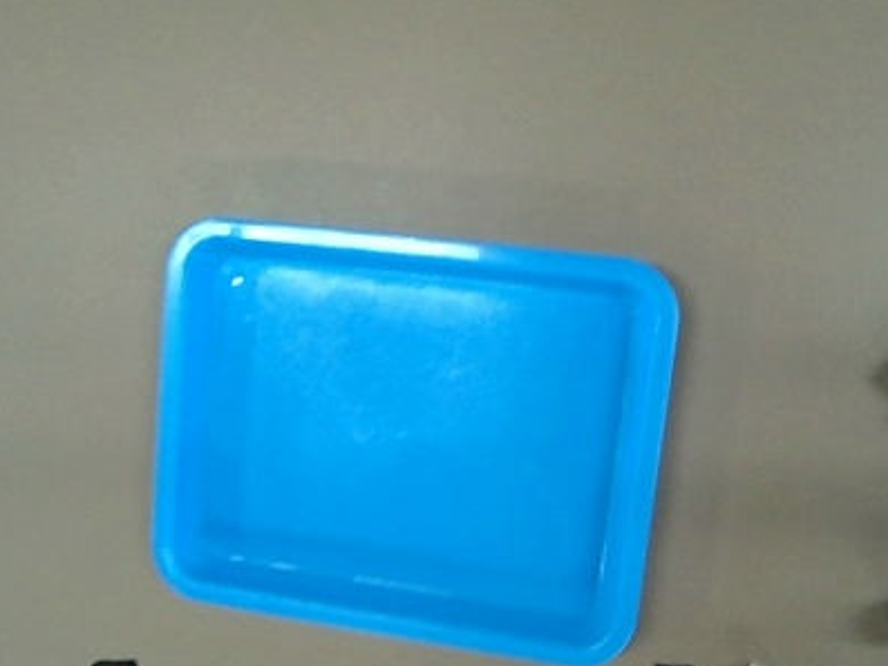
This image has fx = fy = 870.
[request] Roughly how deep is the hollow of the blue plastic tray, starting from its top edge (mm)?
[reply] approximately 27 mm
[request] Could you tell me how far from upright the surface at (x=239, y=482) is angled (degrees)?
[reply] approximately 89 deg
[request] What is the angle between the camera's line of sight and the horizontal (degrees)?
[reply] approximately 79 deg
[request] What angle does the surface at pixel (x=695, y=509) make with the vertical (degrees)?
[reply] approximately 90 deg
